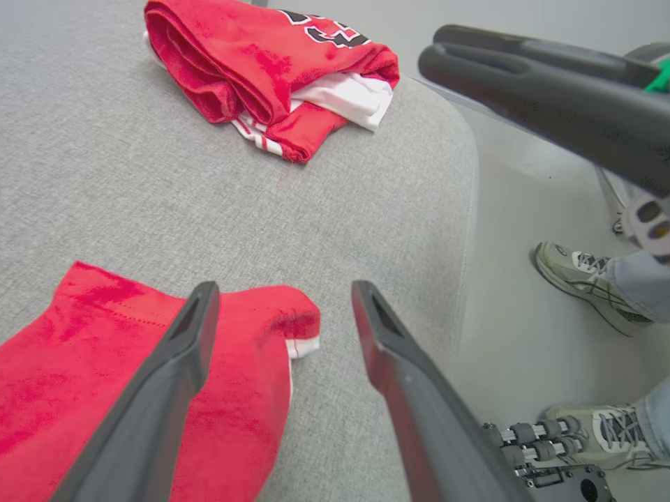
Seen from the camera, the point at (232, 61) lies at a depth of 22.9 cm.
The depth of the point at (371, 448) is 16.3 cm.
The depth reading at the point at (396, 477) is 16.0 cm.
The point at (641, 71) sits 11.8 cm from the camera.
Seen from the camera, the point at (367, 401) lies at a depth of 17.4 cm.
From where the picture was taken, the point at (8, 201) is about 15.8 cm away.
